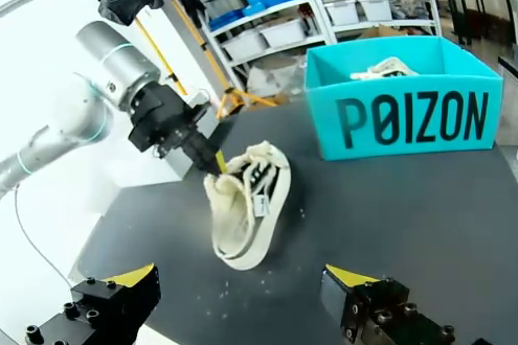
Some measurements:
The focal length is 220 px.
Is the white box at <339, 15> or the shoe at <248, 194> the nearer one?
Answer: the shoe
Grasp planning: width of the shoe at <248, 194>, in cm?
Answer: 11.8 centimetres
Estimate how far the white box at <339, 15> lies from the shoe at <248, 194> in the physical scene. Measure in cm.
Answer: 209.9 centimetres
